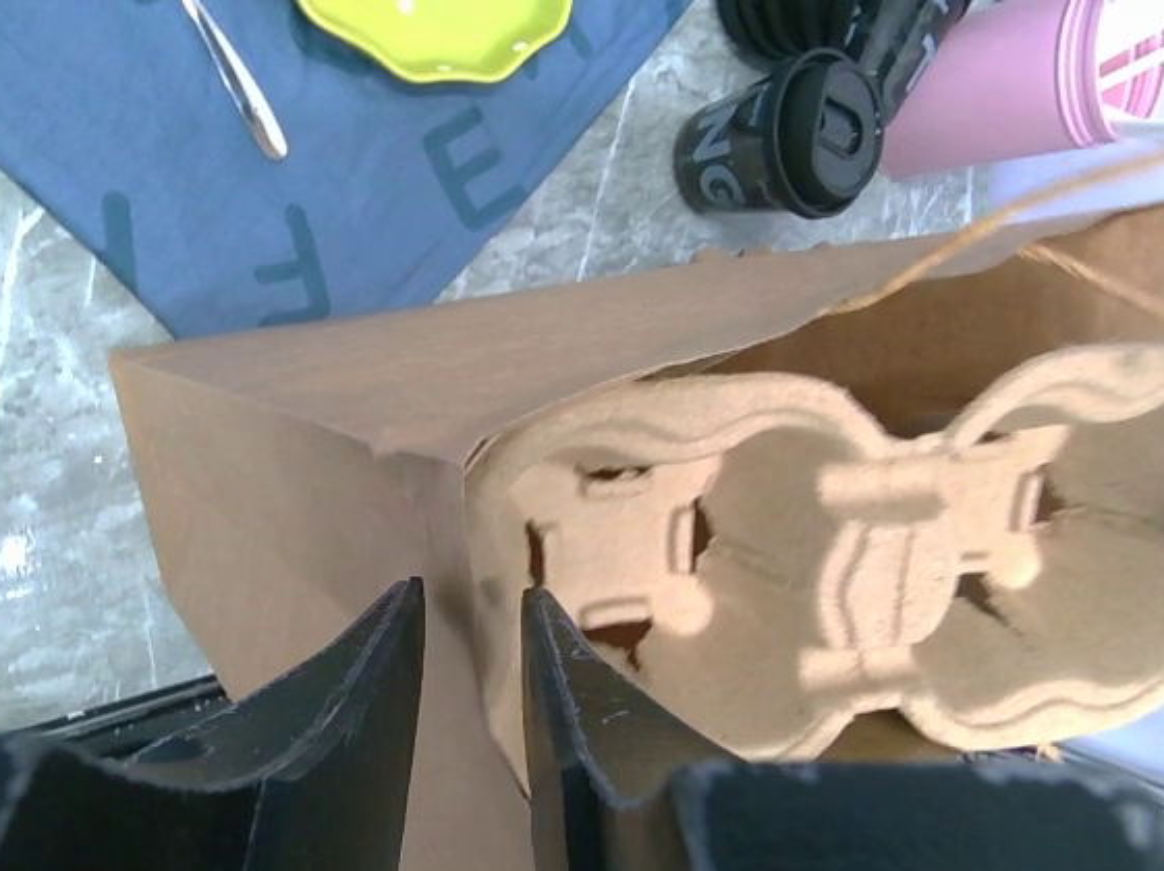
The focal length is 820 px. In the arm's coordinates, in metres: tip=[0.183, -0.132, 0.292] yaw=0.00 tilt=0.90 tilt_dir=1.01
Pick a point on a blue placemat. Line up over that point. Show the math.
Blue placemat: pixel (94, 98)
Where the gripper would land: (471, 599)
Gap right in the picture ≈ -0.020 m
Gap up in the picture ≈ 0.153 m
Picture right, in the arm's axes = (cos(yaw), sin(yaw)) = (cos(0.00), sin(0.00)) = (1.000, 0.000)
Picture up, in the arm's axes = (-sin(yaw), cos(yaw)) = (0.000, 1.000)
Move = gap right · picture right + gap up · picture up = -0.020 · (1.000, 0.000) + 0.153 · (0.000, 1.000) = (-0.020, 0.153) m
Target = tip + move = (0.183, -0.132) + (-0.020, 0.153) = (0.163, 0.021) m
Length of the move = √((-0.020)² + 0.153²) = 0.154 m
Already lined up (within 0.02 m)? 0.154 ≥ 0.02, so no
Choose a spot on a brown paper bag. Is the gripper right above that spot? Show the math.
Brown paper bag: pixel (301, 455)
Where the gripper would land: (471, 599)
Gap right in the picture ≈ -0.010 m
Gap up in the picture ≈ 0.022 m
Picture right, in the arm's axes = (cos(yaw), sin(yaw)) = (cos(0.00), sin(0.00)) = (1.000, 0.000)
Picture up, in the arm's axes = (-sin(yaw), cos(yaw)) = (0.000, 1.000)
Move = gap right · picture right + gap up · picture up = -0.010 · (1.000, 0.000) + 0.022 · (0.000, 1.000) = (-0.010, 0.022) m
Target = tip + move = (0.183, -0.132) + (-0.010, 0.022) = (0.173, -0.110) m
Length of the move = √((-0.010)² + 0.022²) = 0.024 m
Lined up (within 0.02 m)? 0.024 ≥ 0.02, so no
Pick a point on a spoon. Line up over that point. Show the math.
Spoon: pixel (250, 102)
Where the gripper would land: (471, 599)
Gap right in the picture ≈ 0.045 m (as if seen from straight overhead; perspective puts the point's pixel left of the landing spot)
Gap up in the picture ≈ 0.163 m
Picture right, in the arm's axes = (cos(yaw), sin(yaw)) = (cos(0.00), sin(0.00)) = (1.000, 0.000)
Picture up, in the arm's axes = (-sin(yaw), cos(yaw)) = (0.000, 1.000)
Move = gap right · picture right + gap up · picture up = 0.045 · (1.000, 0.000) + 0.163 · (0.000, 1.000) = (0.045, 0.163) m
Target = tip + move = (0.183, -0.132) + (0.045, 0.163) = (0.228, 0.031) m
Length of the move = √(0.045² + 0.163²) = 0.169 m
Already lined up (within 0.02 m)? 0.169 ≥ 0.02, so no
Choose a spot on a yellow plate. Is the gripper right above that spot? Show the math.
Yellow plate: pixel (426, 40)
Where the gripper would land: (471, 599)
Gap right in the picture ≈ 0.133 m (as if seen from straight overhead; perspective puts the point's pixel left of the landing spot)
Gap up in the picture ≈ 0.207 m
Picture right, in the arm's axes = (cos(yaw), sin(yaw)) = (cos(0.00), sin(0.00)) = (1.000, 0.000)
Picture up, in the arm's axes = (-sin(yaw), cos(yaw)) = (0.000, 1.000)
Move = gap right · picture right + gap up · picture up = 0.133 · (1.000, 0.000) + 0.207 · (0.000, 1.000) = (0.133, 0.207) m
Target = tip + move = (0.183, -0.132) + (0.133, 0.207) = (0.316, 0.075) m
Length of the move = √(0.133² + 0.207²) = 0.246 m
Lined up (within 0.02 m)? 0.246 ≥ 0.02, so no
